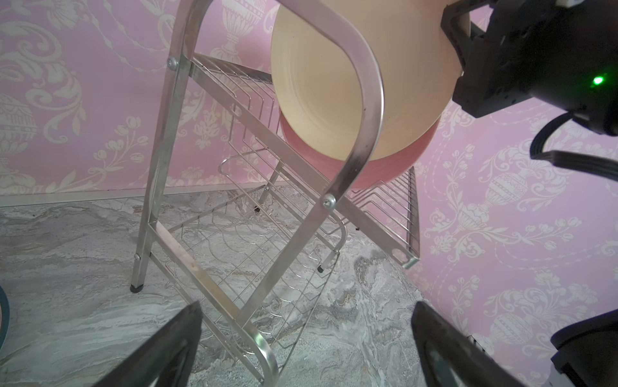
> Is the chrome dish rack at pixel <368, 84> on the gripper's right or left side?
right
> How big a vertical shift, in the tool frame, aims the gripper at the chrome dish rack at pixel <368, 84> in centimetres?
8.3 up
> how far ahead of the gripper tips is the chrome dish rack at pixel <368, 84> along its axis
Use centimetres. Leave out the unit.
6.8
